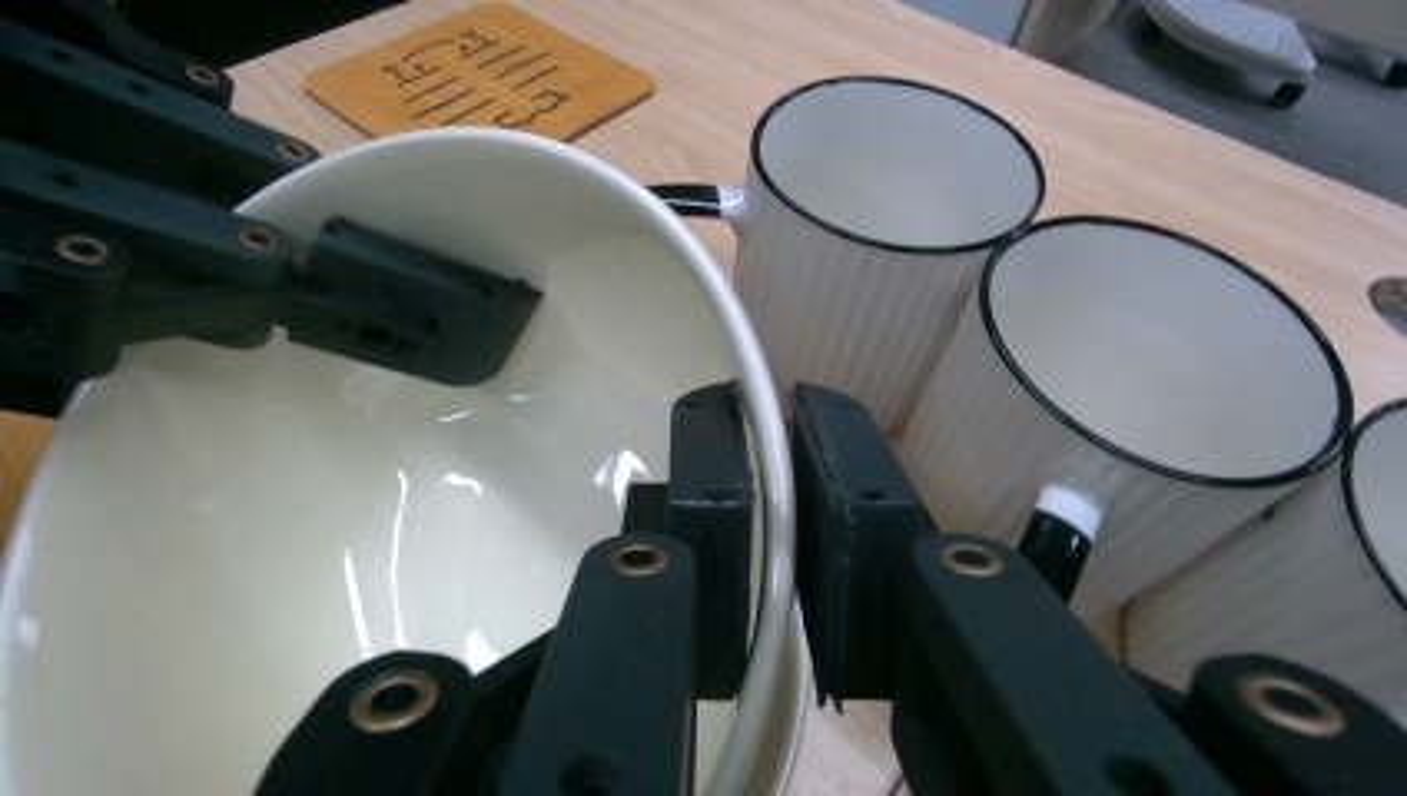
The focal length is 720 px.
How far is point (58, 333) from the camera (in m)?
0.10
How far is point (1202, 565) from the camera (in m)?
0.19
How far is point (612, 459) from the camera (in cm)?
16.0
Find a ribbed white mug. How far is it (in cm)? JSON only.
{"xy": [1139, 383], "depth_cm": 21.3}
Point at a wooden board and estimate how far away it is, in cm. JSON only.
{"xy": [489, 71], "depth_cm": 39.8}
